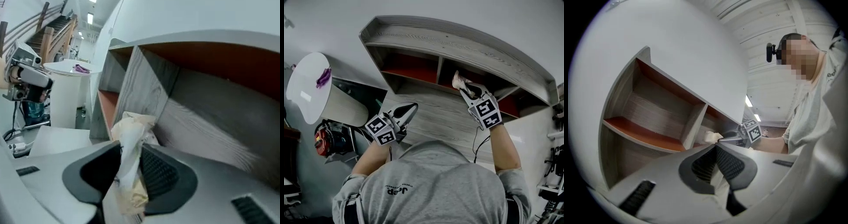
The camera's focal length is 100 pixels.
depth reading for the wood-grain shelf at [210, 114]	7 inches
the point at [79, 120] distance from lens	48 inches
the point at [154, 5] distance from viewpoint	11 inches
